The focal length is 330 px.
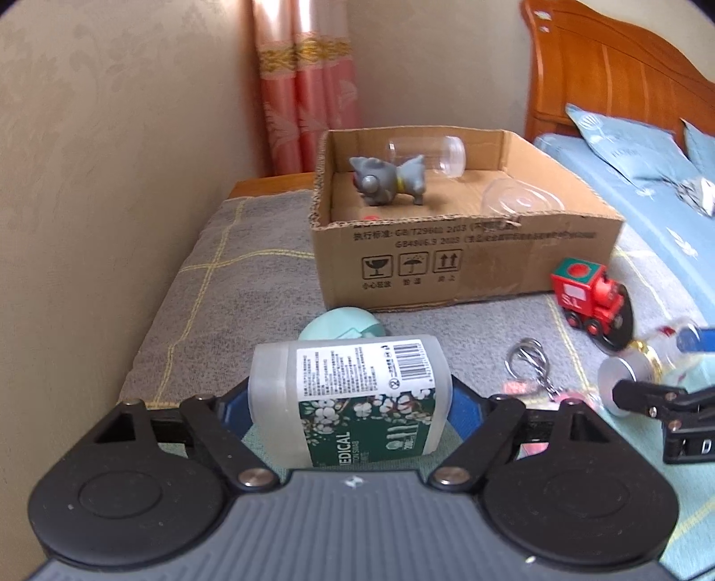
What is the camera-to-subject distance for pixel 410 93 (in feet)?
3.65

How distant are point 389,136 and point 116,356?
38.3 centimetres

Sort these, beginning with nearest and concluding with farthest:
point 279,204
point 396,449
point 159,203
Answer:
point 396,449 < point 159,203 < point 279,204

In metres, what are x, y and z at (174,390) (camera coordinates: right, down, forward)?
(-0.126, 0.063, 0.205)

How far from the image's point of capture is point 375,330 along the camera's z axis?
0.709 feet

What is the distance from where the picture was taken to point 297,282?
0.27 metres

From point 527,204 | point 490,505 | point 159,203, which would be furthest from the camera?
point 159,203

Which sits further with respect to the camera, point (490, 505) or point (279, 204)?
point (279, 204)

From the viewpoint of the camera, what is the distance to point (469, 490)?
5.6cm

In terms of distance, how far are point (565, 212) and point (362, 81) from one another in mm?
1182

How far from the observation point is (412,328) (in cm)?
23.6

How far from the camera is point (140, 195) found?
258 mm

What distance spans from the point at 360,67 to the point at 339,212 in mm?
1075

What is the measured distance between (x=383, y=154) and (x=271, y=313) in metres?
0.27

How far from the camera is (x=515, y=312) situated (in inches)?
9.48

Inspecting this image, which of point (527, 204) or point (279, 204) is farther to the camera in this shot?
point (279, 204)

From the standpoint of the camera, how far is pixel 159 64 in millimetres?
249

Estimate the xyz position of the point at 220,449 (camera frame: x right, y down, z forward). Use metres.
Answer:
(-0.032, 0.035, 0.069)

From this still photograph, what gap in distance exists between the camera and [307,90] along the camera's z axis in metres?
0.55

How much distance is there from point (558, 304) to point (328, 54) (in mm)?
663

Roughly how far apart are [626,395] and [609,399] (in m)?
0.02

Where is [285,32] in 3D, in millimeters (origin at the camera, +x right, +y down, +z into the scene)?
(-125, -491, 454)

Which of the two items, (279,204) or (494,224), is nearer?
(494,224)
